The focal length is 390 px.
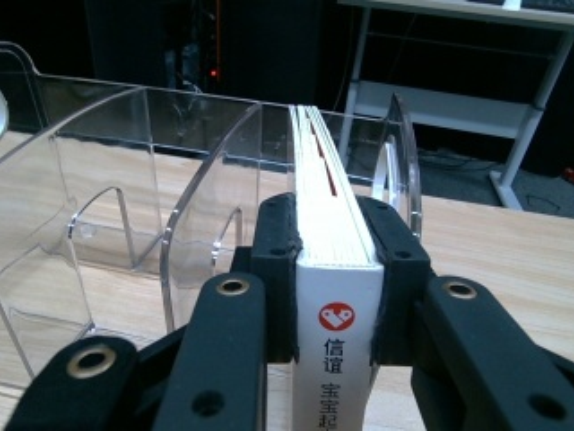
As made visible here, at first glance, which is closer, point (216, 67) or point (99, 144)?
point (99, 144)

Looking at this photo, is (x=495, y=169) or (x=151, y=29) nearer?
(x=151, y=29)

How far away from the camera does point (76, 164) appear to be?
203 mm

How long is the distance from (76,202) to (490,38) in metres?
1.715

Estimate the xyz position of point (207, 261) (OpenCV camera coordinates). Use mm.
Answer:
(-37, 21, 183)

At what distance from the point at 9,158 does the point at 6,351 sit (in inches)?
5.23

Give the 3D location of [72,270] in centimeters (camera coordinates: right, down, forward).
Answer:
(-11.7, 3.0, 21.3)

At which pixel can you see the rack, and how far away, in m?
(92, 189), 0.221 m

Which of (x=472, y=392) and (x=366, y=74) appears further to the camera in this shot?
(x=366, y=74)

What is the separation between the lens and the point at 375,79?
5.499 ft

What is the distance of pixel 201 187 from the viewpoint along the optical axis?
15.4cm

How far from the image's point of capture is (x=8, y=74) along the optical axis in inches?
9.44

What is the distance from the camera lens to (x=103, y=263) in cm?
29.3

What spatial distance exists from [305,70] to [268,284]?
1543 millimetres

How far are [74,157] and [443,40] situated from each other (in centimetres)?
166.8

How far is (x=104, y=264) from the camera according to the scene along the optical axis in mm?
292

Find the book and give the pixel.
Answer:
(323, 169)

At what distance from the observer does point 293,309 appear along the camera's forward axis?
3.14 inches

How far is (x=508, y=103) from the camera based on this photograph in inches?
62.07
